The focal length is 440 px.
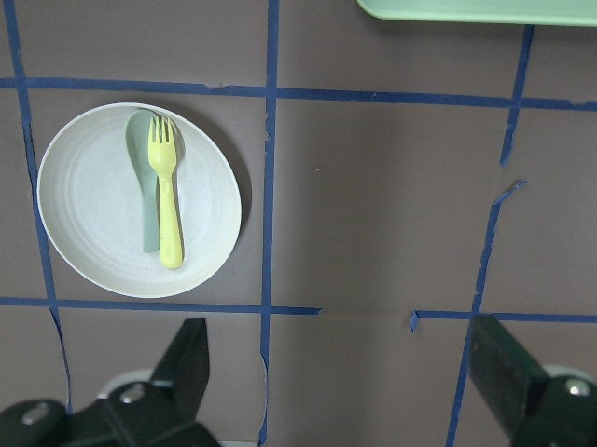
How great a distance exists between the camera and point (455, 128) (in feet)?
1.429

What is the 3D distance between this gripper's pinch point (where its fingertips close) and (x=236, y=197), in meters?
0.292

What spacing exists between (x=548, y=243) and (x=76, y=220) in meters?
0.503

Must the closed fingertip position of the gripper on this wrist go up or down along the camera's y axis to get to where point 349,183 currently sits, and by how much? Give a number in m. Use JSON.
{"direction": "up", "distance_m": 0.078}

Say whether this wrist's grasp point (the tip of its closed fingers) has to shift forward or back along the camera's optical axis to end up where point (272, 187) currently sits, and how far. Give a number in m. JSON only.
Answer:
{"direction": "forward", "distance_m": 0.294}

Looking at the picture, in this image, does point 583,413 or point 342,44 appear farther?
point 342,44

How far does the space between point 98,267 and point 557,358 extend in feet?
1.763

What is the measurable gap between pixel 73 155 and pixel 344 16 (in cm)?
29.2

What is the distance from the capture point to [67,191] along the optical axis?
438 mm

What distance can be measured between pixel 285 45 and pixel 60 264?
33.5cm

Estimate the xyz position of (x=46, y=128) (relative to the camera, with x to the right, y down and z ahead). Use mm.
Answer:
(-258, -92, 432)

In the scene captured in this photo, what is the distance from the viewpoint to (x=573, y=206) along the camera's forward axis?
463mm

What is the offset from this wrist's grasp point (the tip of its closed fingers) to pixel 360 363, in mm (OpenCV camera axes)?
(53, 131, 361)

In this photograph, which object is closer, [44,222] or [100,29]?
[100,29]

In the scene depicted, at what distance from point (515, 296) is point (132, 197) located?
433mm

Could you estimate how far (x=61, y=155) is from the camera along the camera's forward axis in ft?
1.375

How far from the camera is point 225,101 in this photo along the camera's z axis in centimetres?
42.5

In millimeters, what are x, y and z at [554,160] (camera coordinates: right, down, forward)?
(255, -63, 447)

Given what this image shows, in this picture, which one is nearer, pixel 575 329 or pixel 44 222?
pixel 44 222

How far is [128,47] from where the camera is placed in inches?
16.08

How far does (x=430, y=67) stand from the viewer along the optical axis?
417 mm

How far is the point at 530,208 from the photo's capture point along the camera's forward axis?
463 millimetres

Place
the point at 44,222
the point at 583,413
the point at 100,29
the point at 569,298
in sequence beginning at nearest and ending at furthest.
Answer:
the point at 583,413 < the point at 100,29 < the point at 44,222 < the point at 569,298

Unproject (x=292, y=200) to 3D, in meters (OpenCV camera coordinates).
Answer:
(-0.014, -0.022, 0.457)

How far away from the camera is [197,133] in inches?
16.30

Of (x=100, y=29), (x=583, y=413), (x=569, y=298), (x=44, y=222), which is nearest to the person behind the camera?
(x=583, y=413)

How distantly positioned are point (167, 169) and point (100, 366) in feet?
0.876
